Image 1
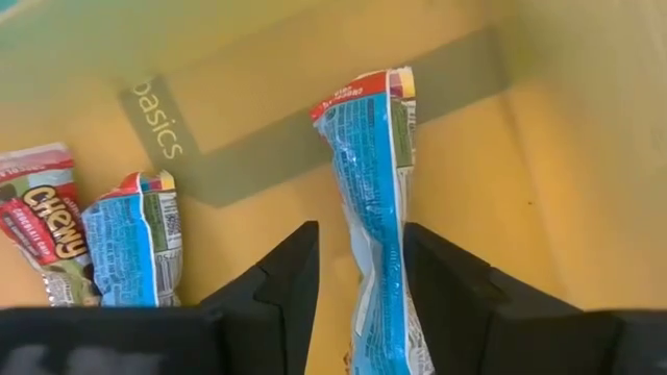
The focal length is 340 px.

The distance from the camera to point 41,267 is 15 centimeters.
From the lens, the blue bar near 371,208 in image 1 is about 12 centimeters away.
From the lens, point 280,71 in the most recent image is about 14 centimeters away.
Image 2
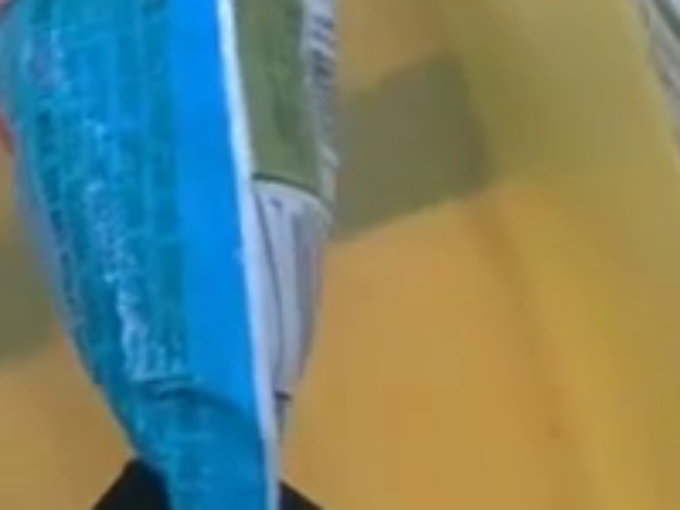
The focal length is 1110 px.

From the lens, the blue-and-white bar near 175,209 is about 9 centimeters away.
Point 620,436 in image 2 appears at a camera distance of 22 centimeters.
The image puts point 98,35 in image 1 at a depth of 15 centimeters.
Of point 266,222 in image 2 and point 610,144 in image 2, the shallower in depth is point 266,222 in image 2.
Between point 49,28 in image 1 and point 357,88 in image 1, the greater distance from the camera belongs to point 49,28 in image 1.
